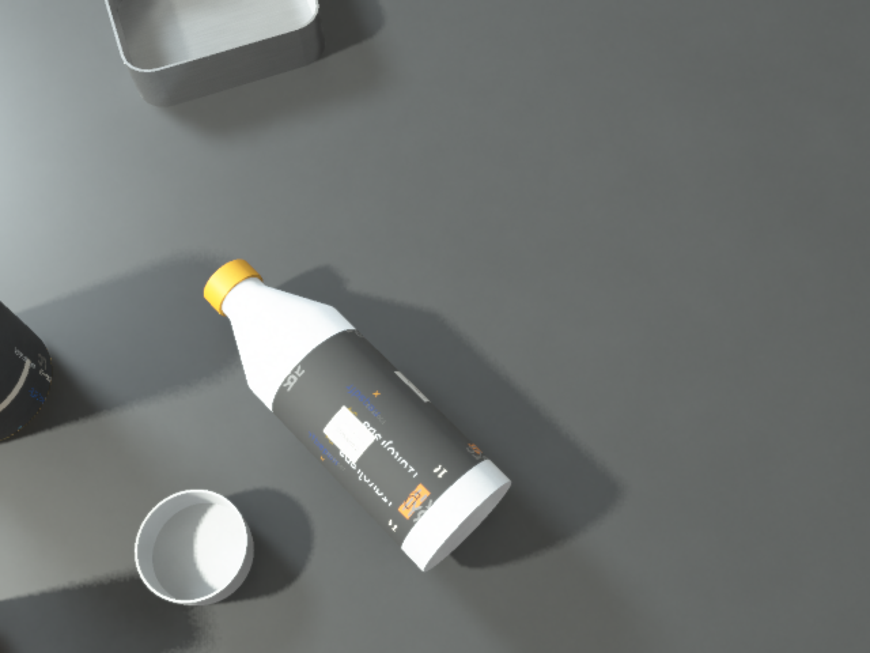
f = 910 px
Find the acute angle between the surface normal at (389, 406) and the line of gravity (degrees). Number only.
18
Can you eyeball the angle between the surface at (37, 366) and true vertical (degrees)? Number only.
0
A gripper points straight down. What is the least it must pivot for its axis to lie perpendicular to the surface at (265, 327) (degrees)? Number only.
29
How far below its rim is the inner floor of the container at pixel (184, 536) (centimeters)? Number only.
2
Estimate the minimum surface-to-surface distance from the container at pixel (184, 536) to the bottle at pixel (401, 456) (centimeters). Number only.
5
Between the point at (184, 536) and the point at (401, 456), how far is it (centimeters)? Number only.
13
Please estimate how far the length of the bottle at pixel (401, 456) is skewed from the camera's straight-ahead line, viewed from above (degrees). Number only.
43
